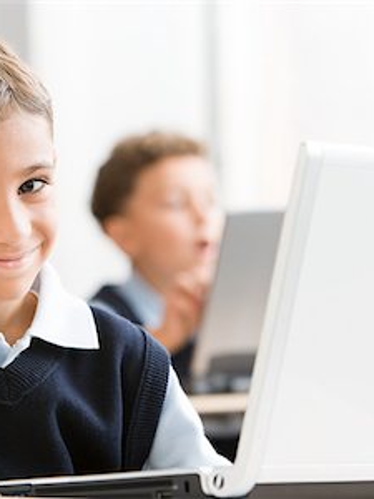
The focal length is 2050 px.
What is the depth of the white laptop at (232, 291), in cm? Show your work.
Endpoints: (255, 211), (216, 393)
True size ~ 21.5 cm
Size in the image = sqrt((255 - 216)**2 + (393 - 211)**2) = 186 px
Distance from the camera = focal length * true size / size in the image = 2050 * 21.5 / 186 = 237.0 cm
